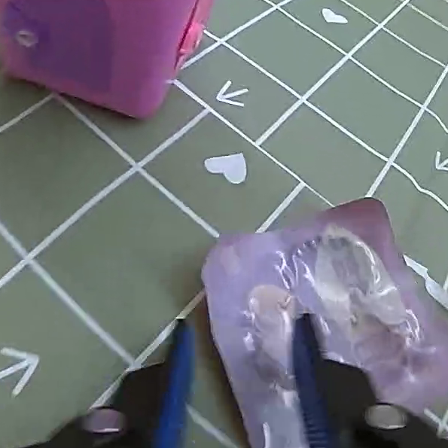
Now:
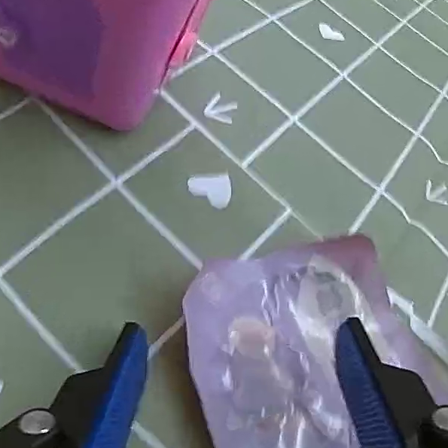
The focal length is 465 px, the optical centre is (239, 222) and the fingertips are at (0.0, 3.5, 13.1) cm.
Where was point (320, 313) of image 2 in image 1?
[337, 279]
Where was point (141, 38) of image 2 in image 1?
[152, 32]
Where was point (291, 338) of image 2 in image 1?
[310, 303]
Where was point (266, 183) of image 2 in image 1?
[279, 159]
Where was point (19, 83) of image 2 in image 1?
[40, 82]
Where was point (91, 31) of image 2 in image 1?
[104, 29]
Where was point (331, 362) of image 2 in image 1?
[351, 324]
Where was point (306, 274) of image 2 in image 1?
[321, 243]
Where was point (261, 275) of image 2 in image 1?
[278, 245]
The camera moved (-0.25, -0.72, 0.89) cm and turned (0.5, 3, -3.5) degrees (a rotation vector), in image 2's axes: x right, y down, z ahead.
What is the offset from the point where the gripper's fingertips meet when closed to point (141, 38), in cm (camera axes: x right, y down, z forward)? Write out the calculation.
Same point in image 1: (152, 32)
Lens distortion: too large to triangulate
Depth ≈ 12.0 cm
Right of the camera ≈ -2.7 cm
Down from the camera ≈ -5.1 cm
Offset = (right, down, depth) - fingertips = (-2.7, -5.1, 12.0) - (0.0, 3.5, 13.1) = (-2.7, -8.6, -1.1) cm
Between the fingers? no
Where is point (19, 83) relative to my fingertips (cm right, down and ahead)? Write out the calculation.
Same point in image 1: (40, 82)
Lens distortion: large, but it has little effect on this depth
With the camera's turn undone = (40, 82) rotated by (-0.5, -3, 3.5) degrees = (20, 70)
Disparity in y = 70 - 83 = -13 px
Pixels from centre = 70 - 222 = -152 px
Depth = (focal length × move down - pixels from centre × move ahead) / disparity = (465 × (-0.72) - (-152) × 0.89) / (-13) = (-334.8 - (-135.28)) / (-13) = -199.52 / (-13) = 15.3 cm
Right of the camera ≈ -8.1 cm
Down from the camera ≈ -5.2 cm
Offset = (right, down, depth) - fingertips = (-8.1, -5.2, 15.3) - (0.0, 3.5, 13.1) = (-8.1, -8.7, 2.2) cm
Between the fingers? no
